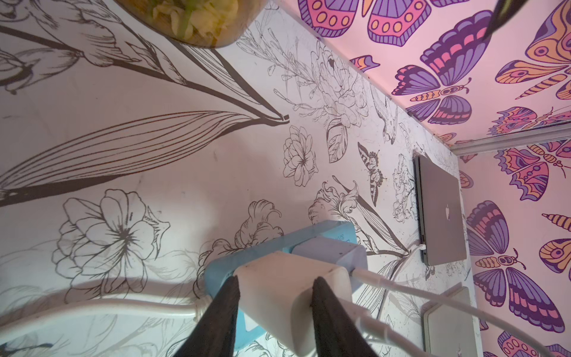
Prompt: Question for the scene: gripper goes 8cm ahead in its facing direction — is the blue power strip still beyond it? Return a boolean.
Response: true

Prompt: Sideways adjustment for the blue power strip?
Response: 5.9cm to the right

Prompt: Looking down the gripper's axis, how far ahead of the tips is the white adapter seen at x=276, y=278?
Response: 1.1cm

